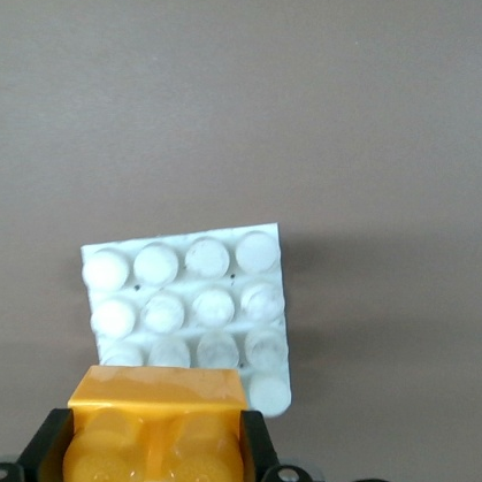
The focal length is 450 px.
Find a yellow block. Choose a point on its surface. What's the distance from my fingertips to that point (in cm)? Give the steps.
Where the fingertips would meet: at (156, 432), depth: about 16.4 cm
Yellow block: at (153, 425), depth: about 15.1 cm
Forward = object depth - fingertip depth = 15.1 - 16.4 = -1.3 cm
Right of the fingertips: about 0.0 cm
Down from the fingertips: about -0.7 cm
Total distance = sqrt(forward^2 + right^2 + down^2) = sqrt((-1.3)^2 + 0.0^2 + (-0.7)^2) = 1.5 cm
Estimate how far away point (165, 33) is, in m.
0.271
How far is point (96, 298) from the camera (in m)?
0.292
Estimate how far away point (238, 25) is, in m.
0.270
